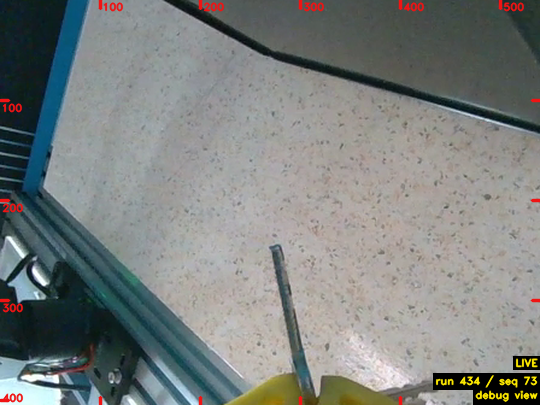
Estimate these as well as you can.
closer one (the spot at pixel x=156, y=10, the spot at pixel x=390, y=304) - the spot at pixel x=390, y=304
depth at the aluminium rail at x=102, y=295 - 51.1 cm
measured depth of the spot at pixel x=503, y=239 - 23.3 cm
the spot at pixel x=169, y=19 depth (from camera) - 48.3 cm
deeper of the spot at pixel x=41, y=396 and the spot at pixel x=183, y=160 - the spot at pixel x=41, y=396
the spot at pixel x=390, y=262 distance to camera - 27.7 cm
